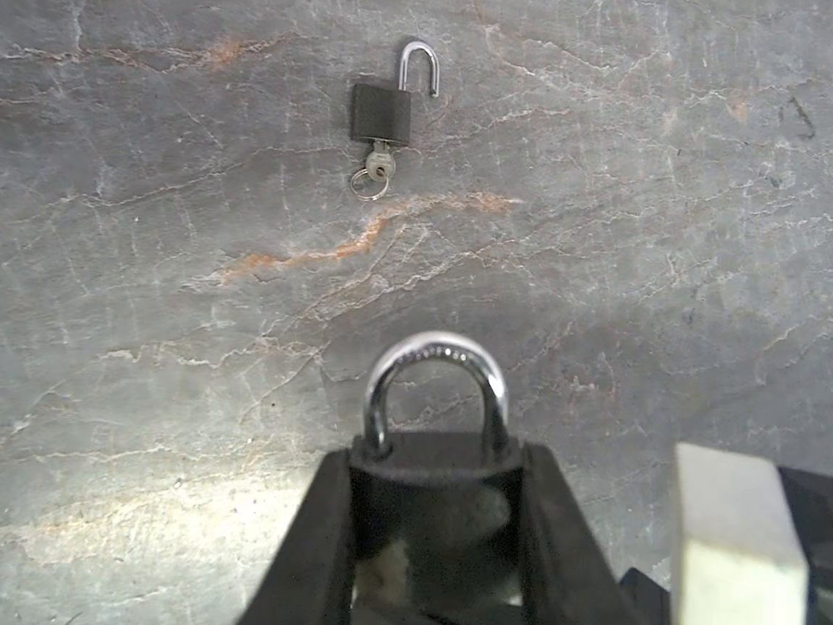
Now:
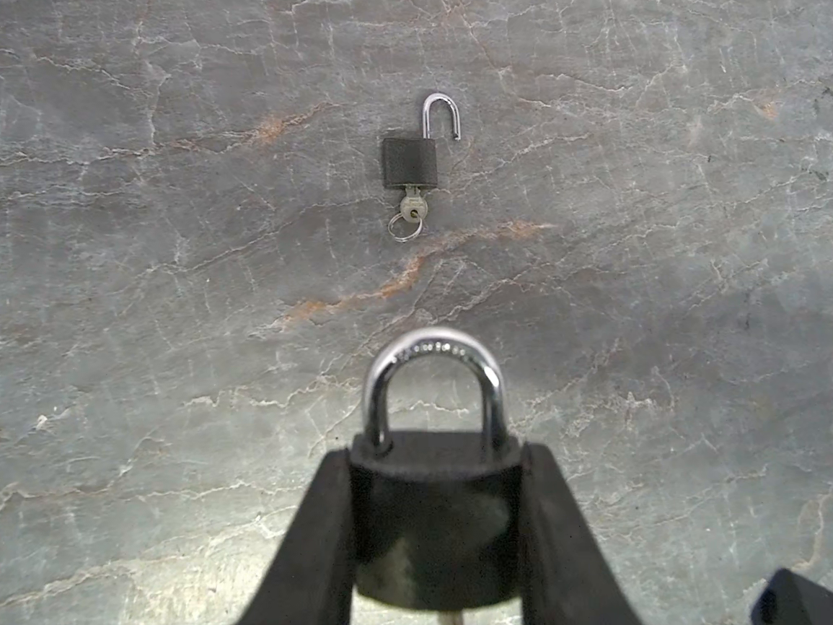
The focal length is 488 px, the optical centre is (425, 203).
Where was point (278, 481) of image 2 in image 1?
[203, 447]
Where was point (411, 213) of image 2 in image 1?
[377, 170]
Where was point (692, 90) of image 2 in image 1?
[673, 80]
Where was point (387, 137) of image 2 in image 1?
[359, 82]
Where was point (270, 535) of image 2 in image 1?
[190, 504]
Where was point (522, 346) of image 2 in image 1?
[477, 322]
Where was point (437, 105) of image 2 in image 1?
[417, 54]
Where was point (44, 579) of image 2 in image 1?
out of view
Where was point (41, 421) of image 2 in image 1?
out of view
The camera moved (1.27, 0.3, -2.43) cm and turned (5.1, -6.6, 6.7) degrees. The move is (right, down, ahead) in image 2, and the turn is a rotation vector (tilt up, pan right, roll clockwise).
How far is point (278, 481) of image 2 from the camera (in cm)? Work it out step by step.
In image 1: (203, 447)
Lens distortion: small, but non-square pixels can throw off triangulation
Estimated depth ~ 25.2 cm
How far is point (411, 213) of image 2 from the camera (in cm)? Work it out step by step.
In image 1: (377, 170)
Lens distortion: small
Without the rotation = (377, 170) rotated by (-5.1, 6.6, -6.7) degrees = (432, 216)
Shift in x = 432 - 411 = 21 px
Pixels from centre = 432 - 425 = 7 px
Depth = (focal length * move right - pixels from centre * move ahead) / shift = (488 * 1.27 - 7 * (-2.43)) / 21 = (619.76 - (-17.01)) / 21 = 636.77 / 21 = 30.3 cm
